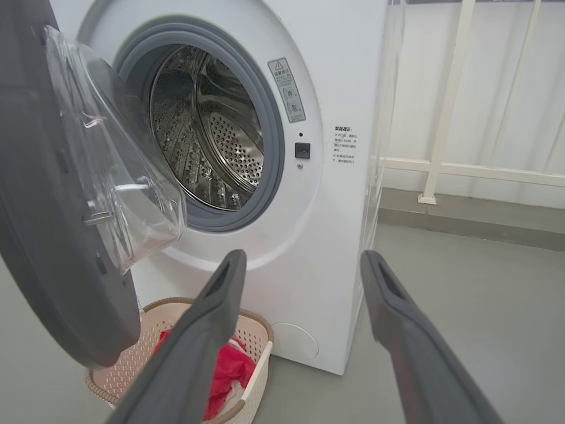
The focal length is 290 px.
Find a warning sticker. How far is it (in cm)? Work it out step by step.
Position in the image: (277, 65)
Opposite edges: (276, 59), (299, 120)
Apparent size = √((299 − 276)² + (120 − 59)²) = 65 px
Actual size ≈ 8.2 cm
Depth = focal length × actual size ÷ apparent size = 290 × 8.2 ÷ 65 = 36.6 cm
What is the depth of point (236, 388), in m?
0.53
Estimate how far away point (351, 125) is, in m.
0.36
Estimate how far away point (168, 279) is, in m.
0.62
